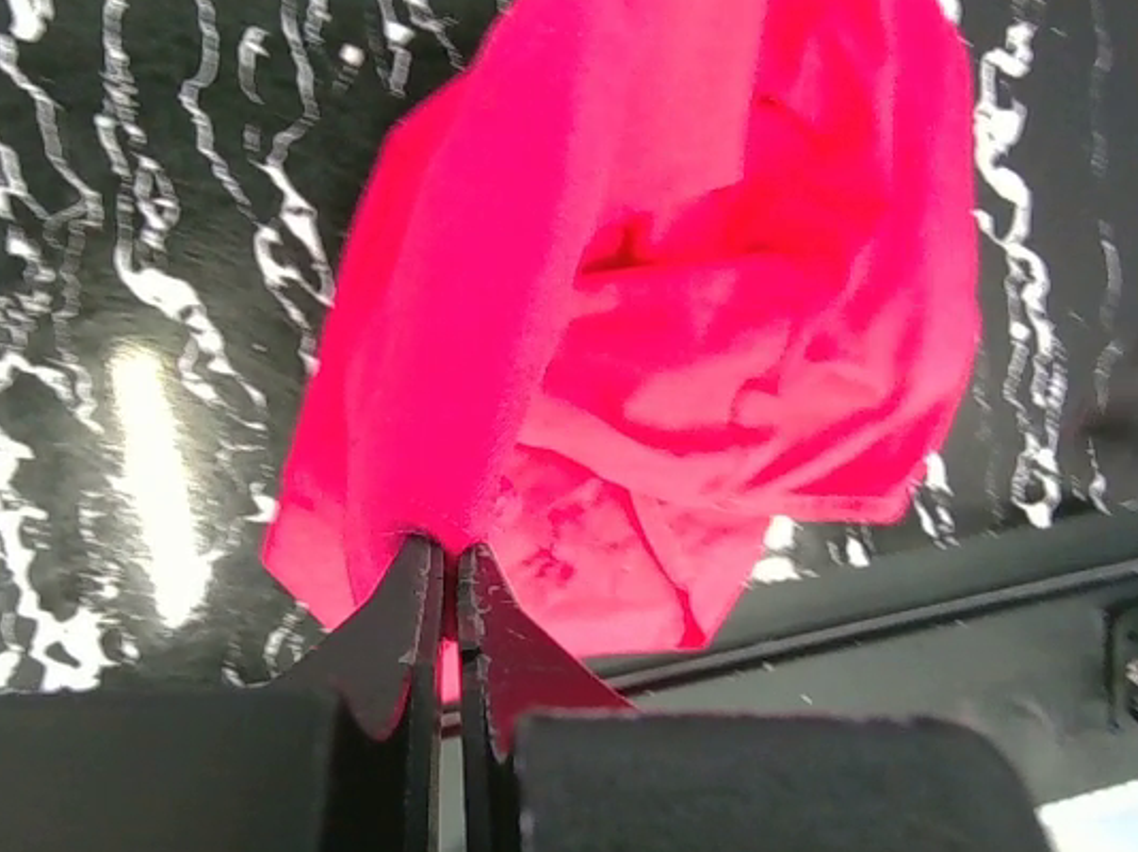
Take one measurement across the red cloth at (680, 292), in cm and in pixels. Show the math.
Physical size ≈ 27.0 cm
Endpoints: (339, 292), (974, 292)
Size in pixels = 974 − 339 = 635 px
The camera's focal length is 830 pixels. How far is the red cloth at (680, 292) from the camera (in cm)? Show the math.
Depth = focal length × physical size / size in pixels = 830 × 27.0 / 635 = 35.3 cm
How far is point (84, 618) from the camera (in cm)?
34.8
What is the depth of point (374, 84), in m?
0.34
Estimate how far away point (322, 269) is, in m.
0.34
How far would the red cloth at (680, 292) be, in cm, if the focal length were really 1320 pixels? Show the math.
Depth = focal length × physical size / size in pixels = 1320 × 27.0 / 635 = 56.1 cm
